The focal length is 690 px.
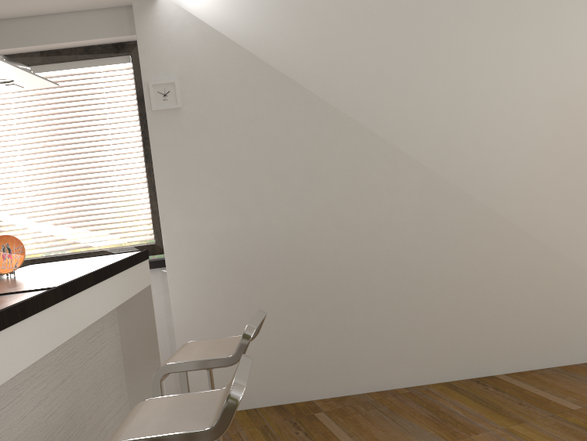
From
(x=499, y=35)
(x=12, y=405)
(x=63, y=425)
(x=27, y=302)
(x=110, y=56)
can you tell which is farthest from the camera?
(x=110, y=56)

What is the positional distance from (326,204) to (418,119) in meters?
0.81

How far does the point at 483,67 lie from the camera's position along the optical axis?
441 centimetres

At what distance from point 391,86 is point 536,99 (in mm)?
951

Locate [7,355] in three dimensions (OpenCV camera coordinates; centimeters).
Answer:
(-81, 38, 202)

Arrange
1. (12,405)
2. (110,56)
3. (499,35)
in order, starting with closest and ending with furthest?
1. (12,405)
2. (499,35)
3. (110,56)

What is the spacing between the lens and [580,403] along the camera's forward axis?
3788 millimetres

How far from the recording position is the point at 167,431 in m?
1.99

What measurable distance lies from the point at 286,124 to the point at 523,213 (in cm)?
164

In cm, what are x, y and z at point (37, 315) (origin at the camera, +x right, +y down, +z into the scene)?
(-81, 30, 227)

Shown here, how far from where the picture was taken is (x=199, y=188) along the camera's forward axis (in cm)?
445

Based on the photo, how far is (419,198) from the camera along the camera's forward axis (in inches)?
175

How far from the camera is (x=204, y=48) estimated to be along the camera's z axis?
174 inches

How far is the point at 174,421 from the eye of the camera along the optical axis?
207 cm

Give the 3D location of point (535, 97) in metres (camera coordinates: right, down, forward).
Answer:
(1.58, -0.80, 4.42)

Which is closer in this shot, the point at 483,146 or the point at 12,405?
the point at 12,405

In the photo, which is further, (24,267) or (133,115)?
(133,115)

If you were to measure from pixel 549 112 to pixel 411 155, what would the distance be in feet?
3.13

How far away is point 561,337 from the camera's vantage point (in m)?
4.49

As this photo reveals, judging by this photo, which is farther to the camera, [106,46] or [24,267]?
[106,46]

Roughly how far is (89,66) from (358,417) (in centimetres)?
286

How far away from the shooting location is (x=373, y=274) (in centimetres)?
448

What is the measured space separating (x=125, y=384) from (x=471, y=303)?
219cm
